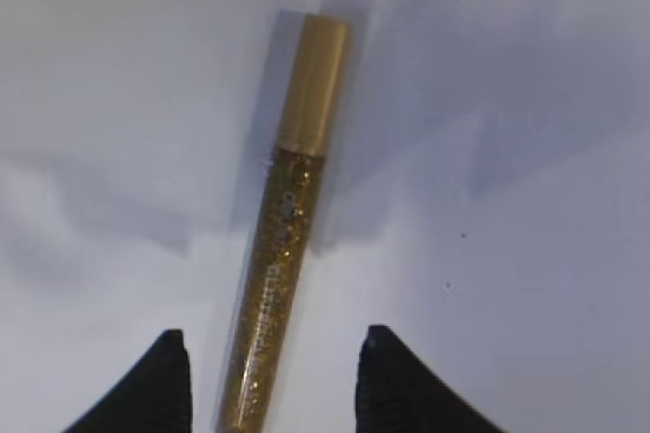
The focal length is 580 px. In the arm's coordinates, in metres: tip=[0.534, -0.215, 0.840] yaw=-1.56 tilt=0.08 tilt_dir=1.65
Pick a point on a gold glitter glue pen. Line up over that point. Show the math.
Gold glitter glue pen: pixel (292, 185)
Going straight down, the gripper lands at: (278, 262)
Offset right in the image ~ 0.003 m
Offset up in the image ~ 0.022 m
Image right, in the arm's axes = (cos(yaw), sin(yaw)) = (cos(-1.56), sin(-1.56)) = (0.011, -1.000)
Image up, in the arm's axes = (-sin(yaw), cos(yaw)) = (1.000, 0.011)
Move = offset right * image right + offset up * image up = 0.003 * (0.011, -1.000) + 0.022 * (1.000, 0.011) = (0.022, -0.003) m
Goal = tip + move = (0.534, -0.215) + (0.022, -0.003) = (0.556, -0.218) m
Length of the move = sqrt(0.022**2 + (-0.003)**2) = 0.022 m
Lined up before moving (within 0.02 m)? 0.022 >= 0.02, so no
